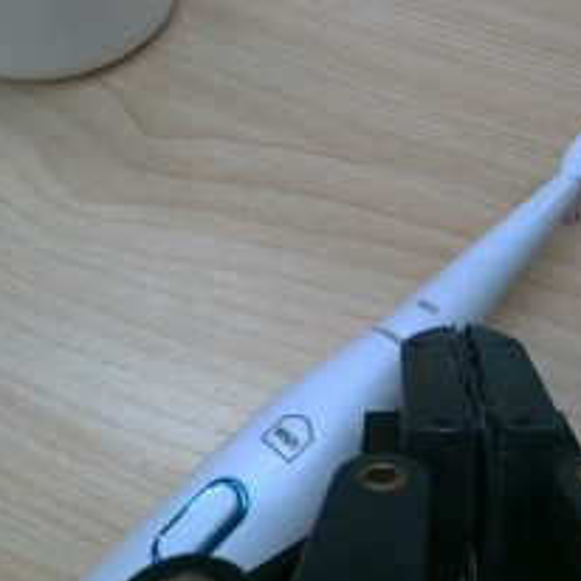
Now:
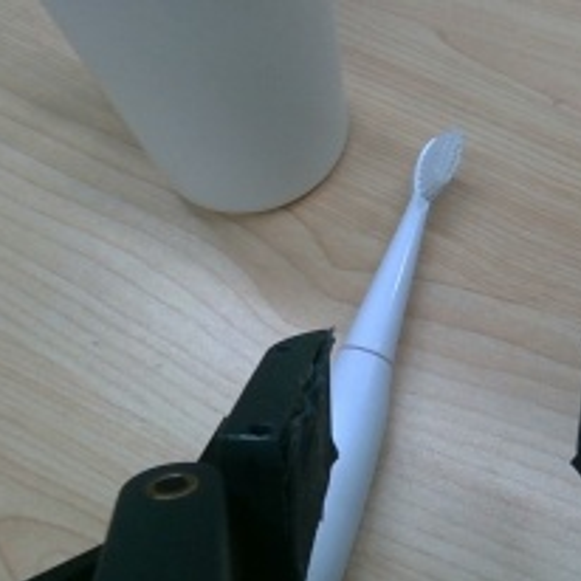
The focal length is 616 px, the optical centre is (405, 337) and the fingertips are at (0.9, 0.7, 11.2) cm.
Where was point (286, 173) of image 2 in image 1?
[91, 37]
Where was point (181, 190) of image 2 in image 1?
out of view
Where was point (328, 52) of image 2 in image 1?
out of view
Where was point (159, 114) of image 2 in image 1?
out of view
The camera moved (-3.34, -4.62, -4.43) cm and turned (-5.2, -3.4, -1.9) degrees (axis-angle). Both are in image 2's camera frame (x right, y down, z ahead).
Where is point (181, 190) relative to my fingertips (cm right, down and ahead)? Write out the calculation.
Match in image 1: out of view, so can't triangulate
Depth: about 20.7 cm
Right of the camera = (x - centre x) * depth / focal length = (181 - 405) * 20.7 / 616 = -7.5 cm
Down from the camera = (y - centre y) * depth / focal length = (190 - 337) * 20.7 / 616 = -4.9 cm
From the fingertips = (right, down, depth) - fingertips = (-7.5, -4.9, 20.7) - (0.9, 0.7, 11.2) = (-8.4, -5.6, 9.5) cm
Is that point where the fingertips would close? no
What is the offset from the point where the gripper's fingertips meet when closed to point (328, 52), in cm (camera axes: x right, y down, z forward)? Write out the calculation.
Match in image 1: out of view, so can't triangulate
Depth: about 18.3 cm
Right of the camera = (x - centre x) * depth / focal length = (328 - 405) * 18.3 / 616 = -2.3 cm
Down from the camera = (y - centre y) * depth / focal length = (52 - 337) * 18.3 / 616 = -8.5 cm
From the fingertips = (right, down, depth) - fingertips = (-2.3, -8.5, 18.3) - (0.9, 0.7, 11.2) = (-3.2, -9.2, 7.1) cm
Is that point where the fingertips would close? no
